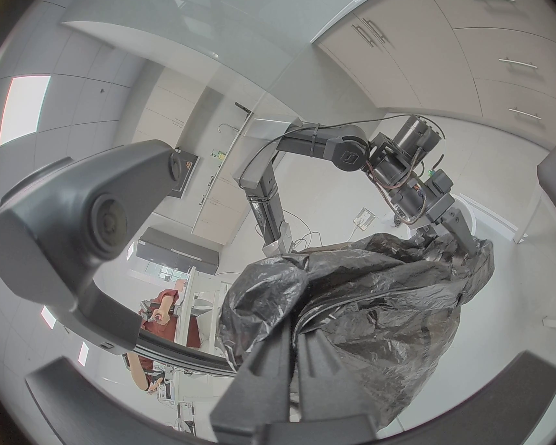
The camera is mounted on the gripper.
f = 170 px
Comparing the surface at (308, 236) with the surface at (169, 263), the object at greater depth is the surface at (169, 263).
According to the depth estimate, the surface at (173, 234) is 3.29 metres from the camera.
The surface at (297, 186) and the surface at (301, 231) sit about 0.61 metres from each other.
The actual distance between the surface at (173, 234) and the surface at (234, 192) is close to 1.76 metres.
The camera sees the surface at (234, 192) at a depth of 2.77 metres.
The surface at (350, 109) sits 0.98 metres from the camera.
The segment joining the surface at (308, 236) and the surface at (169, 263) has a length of 3.13 metres.
